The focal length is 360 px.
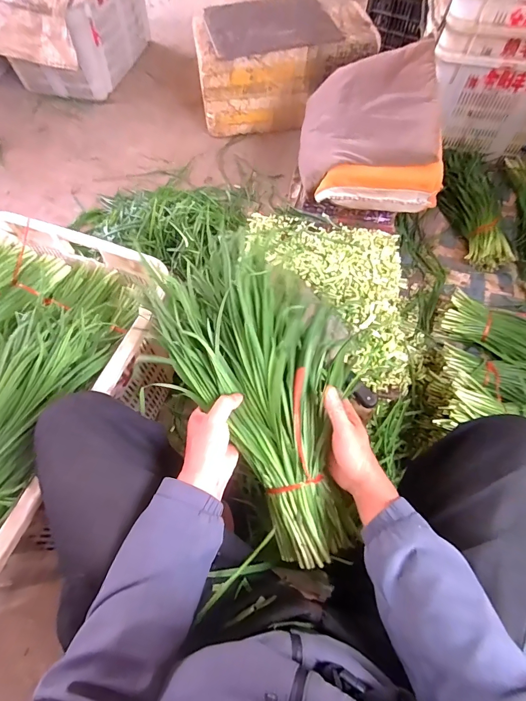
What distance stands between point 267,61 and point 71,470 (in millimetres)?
1422

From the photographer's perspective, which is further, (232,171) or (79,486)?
(232,171)

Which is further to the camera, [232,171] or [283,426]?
[232,171]

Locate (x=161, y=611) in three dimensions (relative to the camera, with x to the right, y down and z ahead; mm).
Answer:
(-108, 276, 386)

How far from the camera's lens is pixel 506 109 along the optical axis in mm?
1148

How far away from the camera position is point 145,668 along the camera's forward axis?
358 mm

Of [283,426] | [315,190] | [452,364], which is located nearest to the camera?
[283,426]

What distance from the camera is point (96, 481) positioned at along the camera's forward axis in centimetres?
43.7

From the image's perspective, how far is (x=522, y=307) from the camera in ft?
3.513

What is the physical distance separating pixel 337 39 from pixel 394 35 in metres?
0.467

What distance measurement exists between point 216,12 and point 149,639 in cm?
177.0

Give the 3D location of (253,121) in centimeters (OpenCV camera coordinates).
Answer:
(-3.9, -91.5, 145.2)

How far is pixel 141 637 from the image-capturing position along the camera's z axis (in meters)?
0.369

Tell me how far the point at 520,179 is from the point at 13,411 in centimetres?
157.9

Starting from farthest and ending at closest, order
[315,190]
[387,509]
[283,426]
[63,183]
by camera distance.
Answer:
[63,183], [315,190], [283,426], [387,509]

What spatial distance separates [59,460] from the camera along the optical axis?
43.7 centimetres

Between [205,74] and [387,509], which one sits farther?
[205,74]

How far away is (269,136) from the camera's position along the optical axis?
4.846ft

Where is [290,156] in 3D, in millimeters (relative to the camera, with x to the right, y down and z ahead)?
(104, -742, 1392)

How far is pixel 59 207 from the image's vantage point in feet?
4.275

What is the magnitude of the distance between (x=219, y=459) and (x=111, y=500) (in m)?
0.135

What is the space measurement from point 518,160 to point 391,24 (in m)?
0.817

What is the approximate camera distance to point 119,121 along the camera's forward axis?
1464mm
